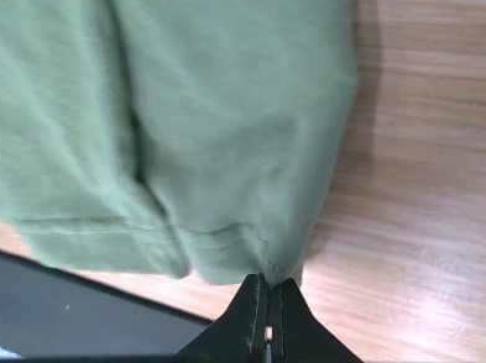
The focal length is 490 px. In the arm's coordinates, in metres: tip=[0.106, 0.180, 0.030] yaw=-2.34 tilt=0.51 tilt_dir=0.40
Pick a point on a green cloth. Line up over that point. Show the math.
Green cloth: at (136, 91)
Where the gripper would land: (296, 247)
Offset right in the picture ≈ -0.050 m
Offset up in the picture ≈ 0.049 m
Picture right, in the arm's axes = (cos(yaw), sin(yaw)) = (cos(-2.34), sin(-2.34)) = (-0.696, -0.718)
Picture up, in the arm's axes = (-sin(yaw), cos(yaw)) = (0.718, -0.696)
Move = offset right * picture right + offset up * picture up = -0.050 * (-0.696, -0.718) + 0.049 * (0.718, -0.696) = (0.070, 0.002) m
Goal = tip + move = (0.106, 0.180) + (0.070, 0.002) = (0.176, 0.182) m
Length of the move = sqrt(0.070^2 + 0.002^2) = 0.070 m
Lined up already (within 0.02 m)? 0.070 >= 0.02, so no
